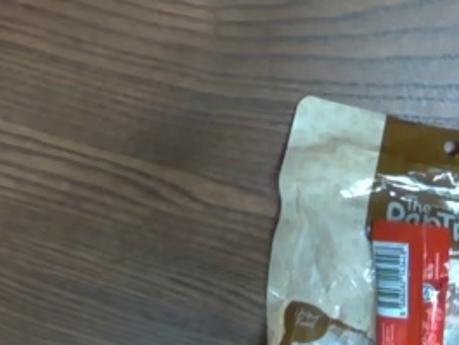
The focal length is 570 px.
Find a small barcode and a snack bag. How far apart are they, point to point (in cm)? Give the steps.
Small barcode: pixel (390, 252), depth ≈ 24.9 cm
Snack bag: pixel (378, 169), depth ≈ 26.5 cm
Difference in the image plane ≈ 3.7 cm
Depth difference = 26.5 - 24.9 = 1.6 cm
Total distance = √(difference in the image plane² + depth difference²) = √(3.7² + 1.6²) = 4.0 cm
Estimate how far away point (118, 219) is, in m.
0.291
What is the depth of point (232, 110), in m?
0.283
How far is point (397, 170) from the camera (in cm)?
26.4
